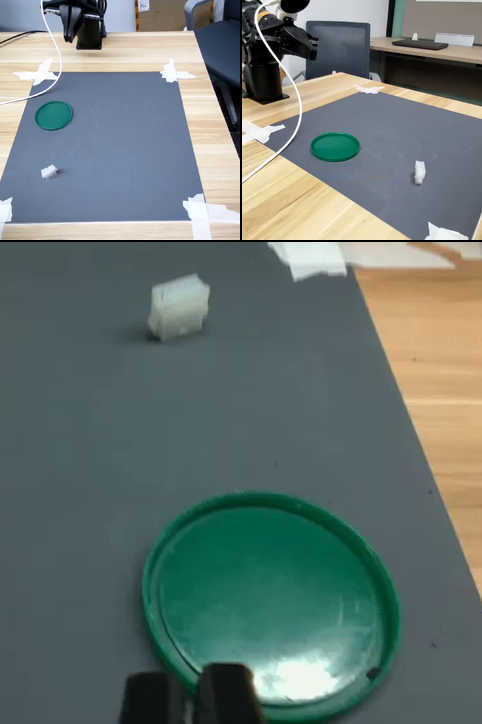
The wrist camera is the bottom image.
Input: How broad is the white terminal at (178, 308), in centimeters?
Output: 2.9 cm
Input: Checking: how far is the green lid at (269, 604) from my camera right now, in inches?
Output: 10.8 in
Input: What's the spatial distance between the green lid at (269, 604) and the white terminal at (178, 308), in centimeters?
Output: 14.8 cm
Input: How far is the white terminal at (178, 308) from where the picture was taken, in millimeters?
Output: 365 mm
